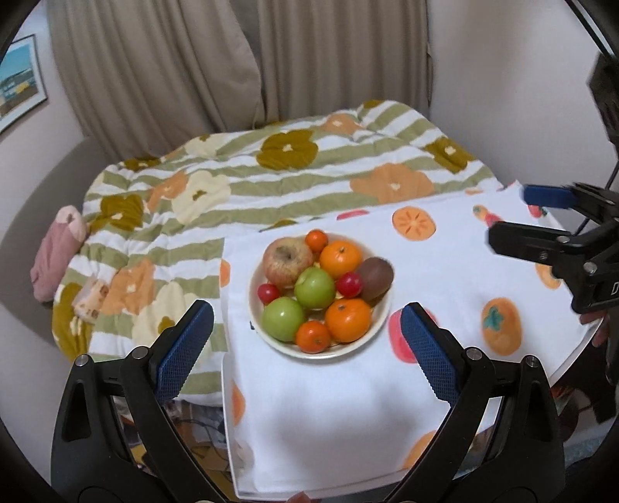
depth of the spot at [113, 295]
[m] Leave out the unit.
0.556

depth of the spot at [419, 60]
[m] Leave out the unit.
1.006

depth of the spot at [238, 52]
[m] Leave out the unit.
0.791

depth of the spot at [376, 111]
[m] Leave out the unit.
1.051

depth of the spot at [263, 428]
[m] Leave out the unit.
0.218

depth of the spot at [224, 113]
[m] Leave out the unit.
1.083

